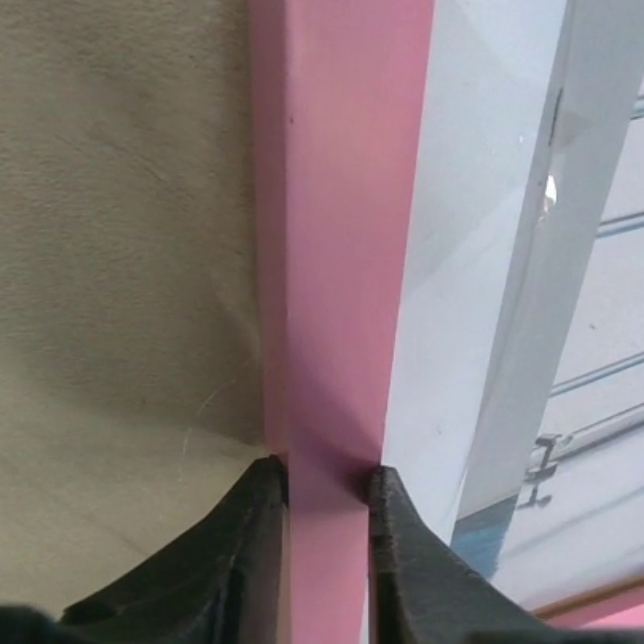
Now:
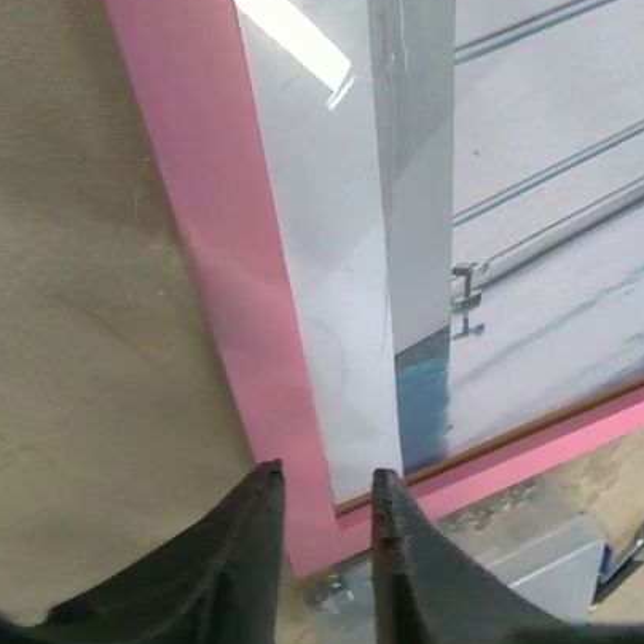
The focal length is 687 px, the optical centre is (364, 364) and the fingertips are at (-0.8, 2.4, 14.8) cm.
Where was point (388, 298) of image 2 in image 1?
[467, 462]
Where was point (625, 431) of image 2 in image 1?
out of view
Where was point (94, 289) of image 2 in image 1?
[126, 511]
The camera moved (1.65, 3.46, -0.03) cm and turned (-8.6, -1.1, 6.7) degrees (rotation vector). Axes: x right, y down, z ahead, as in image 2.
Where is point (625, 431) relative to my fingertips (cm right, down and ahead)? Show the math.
Same point in image 1: out of view, so can't triangulate
Depth ~ 28.9 cm
Right of the camera = (x - centre x) * depth / focal length = (625 - 364) * 28.9 / 687 = 11.0 cm
Down from the camera = (y - centre y) * depth / focal length = (431 - 364) * 28.9 / 687 = 2.8 cm
From the fingertips = (right, down, depth) - fingertips = (11.0, 2.8, 28.9) - (-0.8, 2.4, 14.8) = (11.8, 0.4, 14.1) cm
Between the fingers? no
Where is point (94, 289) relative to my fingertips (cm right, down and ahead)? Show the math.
Same point in image 1: (126, 511)
Lens distortion: small
Corrected for the turn = (126, 511) rotated by (8.6, 1.1, -6.7) degrees = (158, 430)
Shift in y = 430 - 289 = 141 px
Pixels from centre = 430 - 364 = 66 px
Depth = (focal length * move down - pixels from centre * move ahead) / shift = (687 * 3.46 - 66 * (-0.03)) / 141 = (2377.02 - (-1.98)) / 141 = 2379 / 141 = 16.9 cm
Right of the camera = (x - centre x) * depth / focal length = (94 - 364) * 16.9 / 687 = -6.6 cm
Down from the camera = (y - centre y) * depth / focal length = (289 - 364) * 16.9 / 687 = -1.8 cm
From the fingertips = (right, down, depth) - fingertips = (-6.6, -1.8, 16.9) - (-0.8, 2.4, 14.8) = (-5.8, -4.2, 2.1) cm
Between the fingers? no
